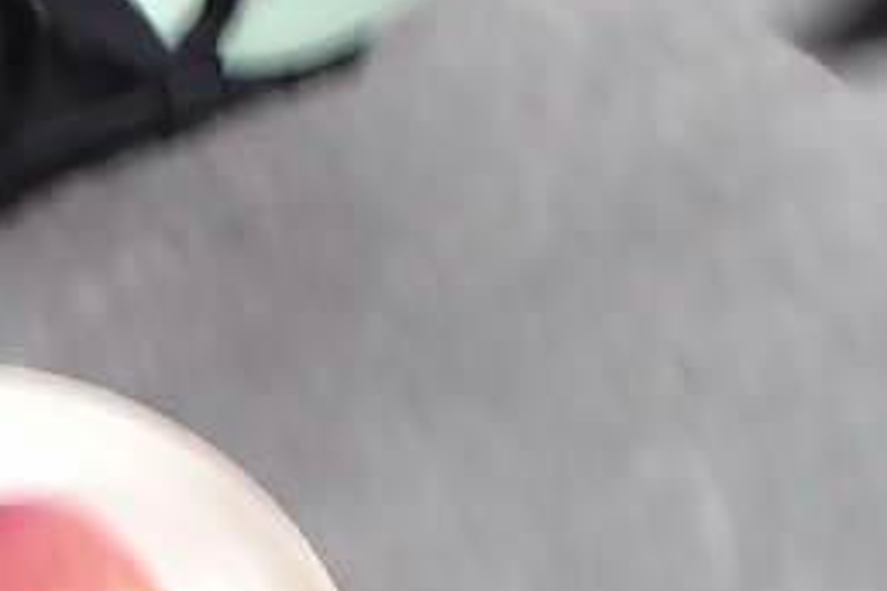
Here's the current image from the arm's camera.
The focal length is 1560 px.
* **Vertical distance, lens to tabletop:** 14.9 inches
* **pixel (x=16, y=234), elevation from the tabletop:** 0.0 inches
